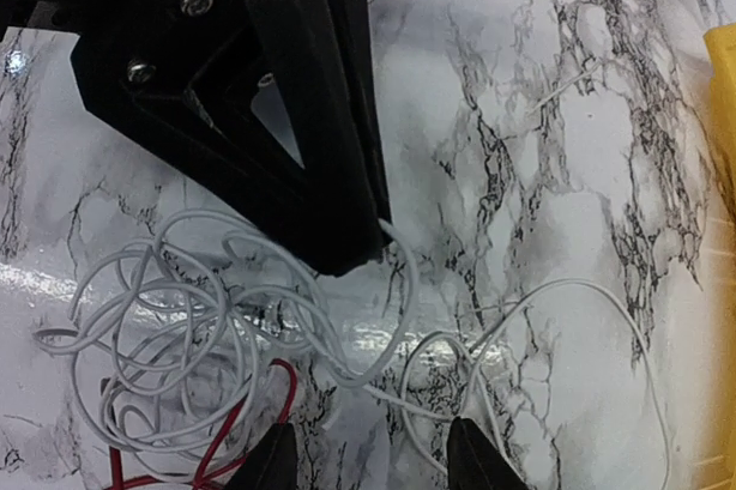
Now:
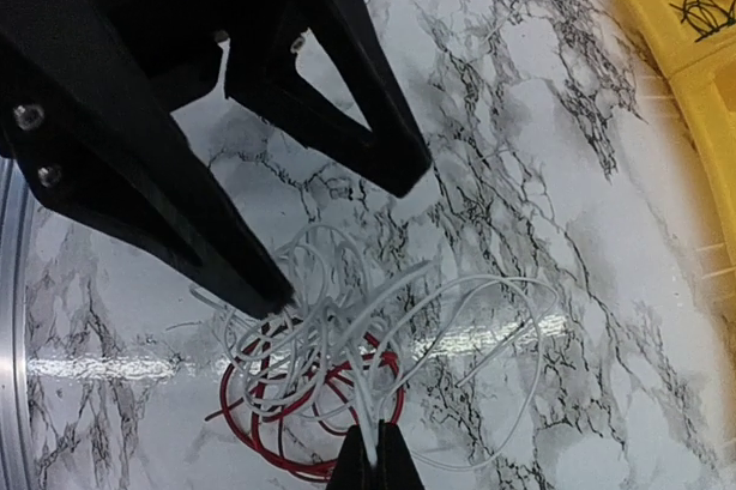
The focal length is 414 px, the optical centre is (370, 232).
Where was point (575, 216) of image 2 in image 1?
[574, 417]
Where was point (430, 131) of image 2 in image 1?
[413, 245]
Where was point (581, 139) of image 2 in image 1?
[621, 303]
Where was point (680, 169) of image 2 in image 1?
[715, 359]
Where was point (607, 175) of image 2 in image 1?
[633, 362]
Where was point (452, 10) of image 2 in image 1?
[501, 43]
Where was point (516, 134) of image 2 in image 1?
[537, 279]
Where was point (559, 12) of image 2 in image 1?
[641, 93]
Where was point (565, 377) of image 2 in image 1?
out of view
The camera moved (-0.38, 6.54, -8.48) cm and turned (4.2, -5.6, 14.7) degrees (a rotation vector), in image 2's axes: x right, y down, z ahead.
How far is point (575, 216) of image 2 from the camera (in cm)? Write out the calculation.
Match in image 1: (574, 417)
Lens distortion: too large to triangulate
Depth by eye ≈ 20.6 cm
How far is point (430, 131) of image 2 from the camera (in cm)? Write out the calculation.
Match in image 1: (413, 245)
Lens distortion: small
Without the rotation = (413, 245) rotated by (-4.2, 5.6, -14.7) degrees = (460, 259)
Shift in y = 259 - 131 = 128 px
Pixels from centre = 259 - 232 = 27 px
Depth = (focal length · move down - pixels from centre · move ahead) / shift = (414 · 6.54 - 27 · (-8.48)) / 128 = (2707.56 - (-228.96)) / 128 = 2936.52 / 128 = 22.9 cm
